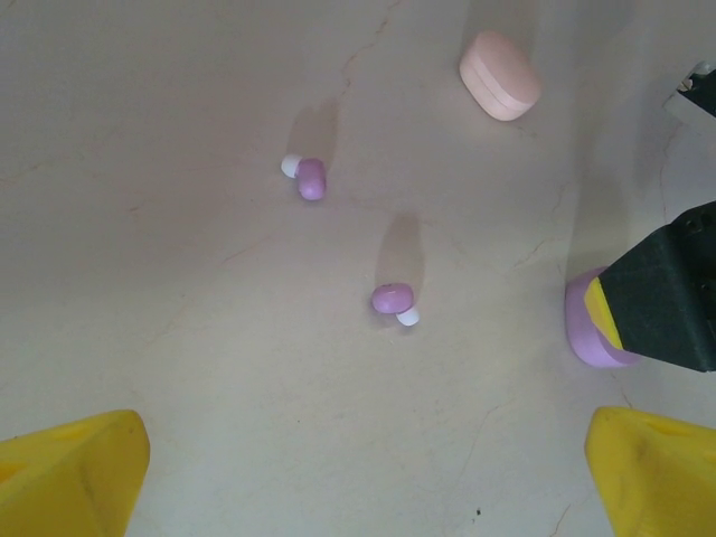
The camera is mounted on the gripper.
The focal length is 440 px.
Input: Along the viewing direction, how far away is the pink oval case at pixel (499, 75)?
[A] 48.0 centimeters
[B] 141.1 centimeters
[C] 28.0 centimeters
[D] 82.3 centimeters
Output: [C] 28.0 centimeters
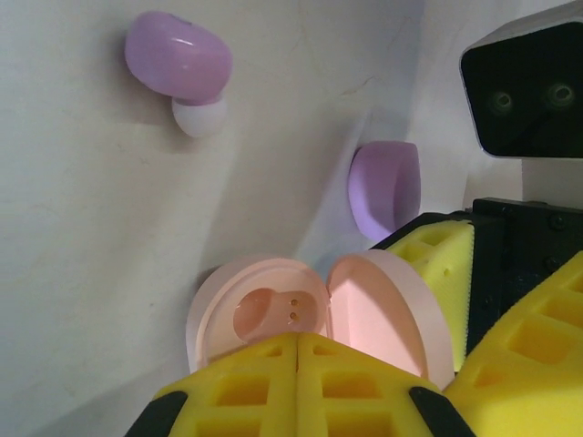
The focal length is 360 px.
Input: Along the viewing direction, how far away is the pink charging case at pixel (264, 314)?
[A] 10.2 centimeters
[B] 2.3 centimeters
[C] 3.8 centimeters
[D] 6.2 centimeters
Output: [A] 10.2 centimeters
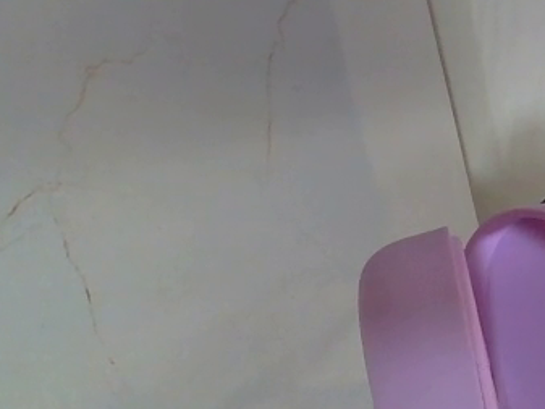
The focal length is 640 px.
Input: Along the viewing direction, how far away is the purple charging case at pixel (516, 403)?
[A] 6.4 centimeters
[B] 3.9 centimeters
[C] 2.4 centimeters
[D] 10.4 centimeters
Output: [D] 10.4 centimeters
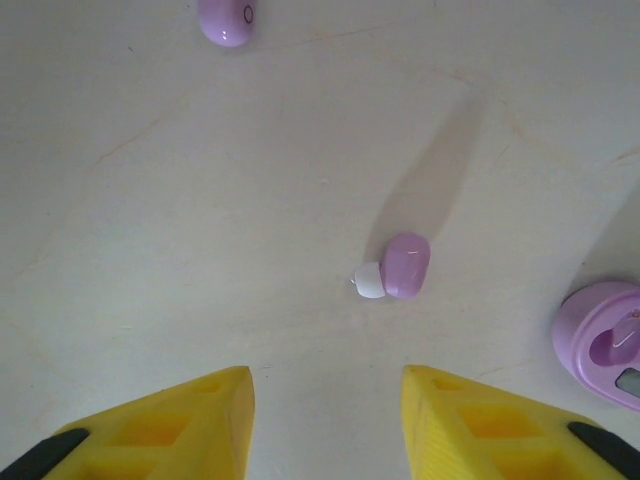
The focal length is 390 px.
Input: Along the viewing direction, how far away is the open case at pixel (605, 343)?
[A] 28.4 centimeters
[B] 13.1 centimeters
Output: [B] 13.1 centimeters
